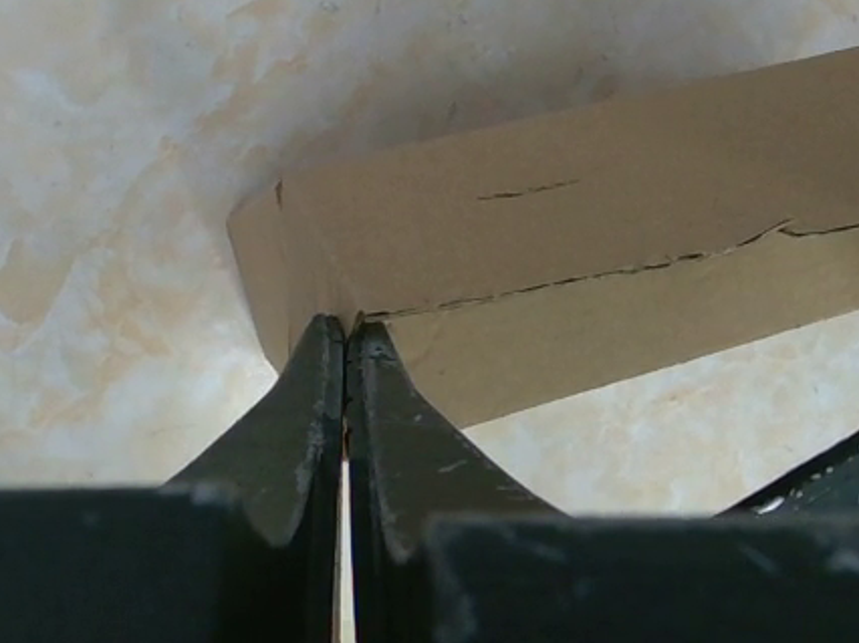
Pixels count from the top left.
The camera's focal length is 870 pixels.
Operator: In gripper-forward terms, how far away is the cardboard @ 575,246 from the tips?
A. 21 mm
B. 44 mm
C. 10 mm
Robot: A. 21 mm
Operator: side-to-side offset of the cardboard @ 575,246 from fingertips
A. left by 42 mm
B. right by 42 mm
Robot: B. right by 42 mm
